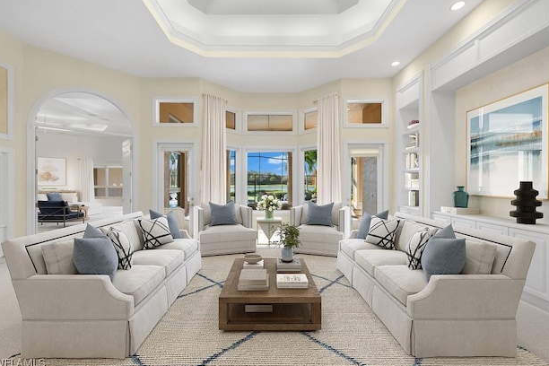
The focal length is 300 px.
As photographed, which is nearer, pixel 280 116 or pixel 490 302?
pixel 490 302

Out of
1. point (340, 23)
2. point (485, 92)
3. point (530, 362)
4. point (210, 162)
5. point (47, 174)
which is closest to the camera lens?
point (530, 362)

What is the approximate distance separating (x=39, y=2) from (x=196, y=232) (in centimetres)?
392

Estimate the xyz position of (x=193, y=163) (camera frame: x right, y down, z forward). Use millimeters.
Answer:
(-1621, -385, 6035)

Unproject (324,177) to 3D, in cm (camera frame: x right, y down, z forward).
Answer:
(101, -12, 620)

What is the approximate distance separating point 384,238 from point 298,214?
2086 millimetres

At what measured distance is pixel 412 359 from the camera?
2.10m

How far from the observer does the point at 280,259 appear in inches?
127

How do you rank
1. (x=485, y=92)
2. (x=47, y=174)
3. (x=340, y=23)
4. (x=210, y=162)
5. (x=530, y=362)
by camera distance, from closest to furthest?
(x=530, y=362)
(x=485, y=92)
(x=340, y=23)
(x=210, y=162)
(x=47, y=174)

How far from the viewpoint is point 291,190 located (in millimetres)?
6927

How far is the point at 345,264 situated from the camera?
151 inches

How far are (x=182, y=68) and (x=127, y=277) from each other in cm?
423

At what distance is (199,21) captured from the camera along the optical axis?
4733 millimetres

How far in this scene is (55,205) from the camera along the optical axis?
7867 mm

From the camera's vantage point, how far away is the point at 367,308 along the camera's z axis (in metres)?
2.92

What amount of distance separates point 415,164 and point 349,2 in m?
2.92

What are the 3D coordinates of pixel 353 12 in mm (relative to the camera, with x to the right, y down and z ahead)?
(1196, -2575, 4581)

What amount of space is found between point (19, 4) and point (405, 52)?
5.31 meters

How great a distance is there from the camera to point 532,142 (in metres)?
3.35

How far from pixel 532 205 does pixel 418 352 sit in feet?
6.88

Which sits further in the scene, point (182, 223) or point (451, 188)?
point (182, 223)

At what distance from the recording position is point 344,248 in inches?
153

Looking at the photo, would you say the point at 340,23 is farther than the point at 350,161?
No
